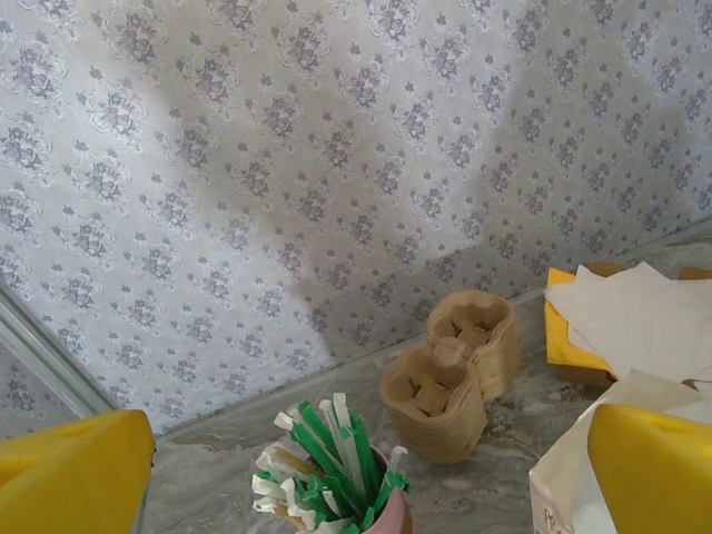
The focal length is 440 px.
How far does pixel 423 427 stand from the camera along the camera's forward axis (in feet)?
1.60

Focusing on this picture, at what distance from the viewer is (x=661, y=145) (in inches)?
28.60

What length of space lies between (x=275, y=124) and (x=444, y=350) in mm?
360

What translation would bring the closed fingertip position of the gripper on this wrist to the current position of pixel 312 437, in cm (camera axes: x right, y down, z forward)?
(-4.9, 12.9, 32.7)

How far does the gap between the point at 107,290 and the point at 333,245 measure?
12.88 inches

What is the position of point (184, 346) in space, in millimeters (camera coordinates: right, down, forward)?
(-281, 125, 690)

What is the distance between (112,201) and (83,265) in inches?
4.09

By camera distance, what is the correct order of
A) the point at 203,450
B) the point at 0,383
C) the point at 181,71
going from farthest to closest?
the point at 203,450 > the point at 0,383 > the point at 181,71

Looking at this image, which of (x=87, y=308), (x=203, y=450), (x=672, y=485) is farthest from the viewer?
(x=203, y=450)

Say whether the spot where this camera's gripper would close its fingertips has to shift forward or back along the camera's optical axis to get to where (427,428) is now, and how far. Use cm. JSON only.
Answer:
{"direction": "forward", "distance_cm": 39.3}

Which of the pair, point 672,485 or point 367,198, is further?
point 367,198

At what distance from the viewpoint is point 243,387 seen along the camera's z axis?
0.76m

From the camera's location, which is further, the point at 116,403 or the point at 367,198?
the point at 116,403

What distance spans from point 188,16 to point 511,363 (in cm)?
57.4

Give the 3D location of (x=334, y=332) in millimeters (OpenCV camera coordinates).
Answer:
(-47, 110, 751)

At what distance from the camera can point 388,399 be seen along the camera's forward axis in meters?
0.52

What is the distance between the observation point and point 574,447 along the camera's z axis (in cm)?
28.5

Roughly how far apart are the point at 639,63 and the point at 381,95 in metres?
0.40

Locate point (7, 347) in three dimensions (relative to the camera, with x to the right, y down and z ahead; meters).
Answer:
(-0.467, 0.105, 0.569)

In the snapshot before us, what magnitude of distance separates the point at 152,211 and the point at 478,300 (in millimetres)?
457

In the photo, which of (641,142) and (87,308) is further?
(641,142)

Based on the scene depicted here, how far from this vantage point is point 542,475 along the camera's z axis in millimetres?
276

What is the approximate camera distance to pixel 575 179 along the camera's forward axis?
71.9cm

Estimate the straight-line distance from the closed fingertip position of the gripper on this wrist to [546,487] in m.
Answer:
0.23

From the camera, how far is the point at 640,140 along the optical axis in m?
0.71

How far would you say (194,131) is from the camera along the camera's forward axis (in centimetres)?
53.8

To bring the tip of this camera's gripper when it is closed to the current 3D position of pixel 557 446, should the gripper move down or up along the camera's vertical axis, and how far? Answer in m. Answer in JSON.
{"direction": "down", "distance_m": 0.084}
